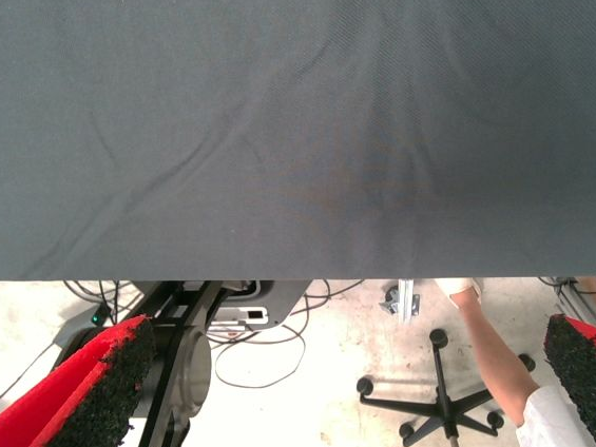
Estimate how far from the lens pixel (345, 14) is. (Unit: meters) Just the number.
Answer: 0.178
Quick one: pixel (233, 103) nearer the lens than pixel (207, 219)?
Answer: yep
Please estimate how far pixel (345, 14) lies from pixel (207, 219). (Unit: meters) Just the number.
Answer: 0.130
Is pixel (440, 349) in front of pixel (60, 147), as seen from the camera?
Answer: nope
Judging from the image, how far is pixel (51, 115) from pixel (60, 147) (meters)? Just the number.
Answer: 0.017
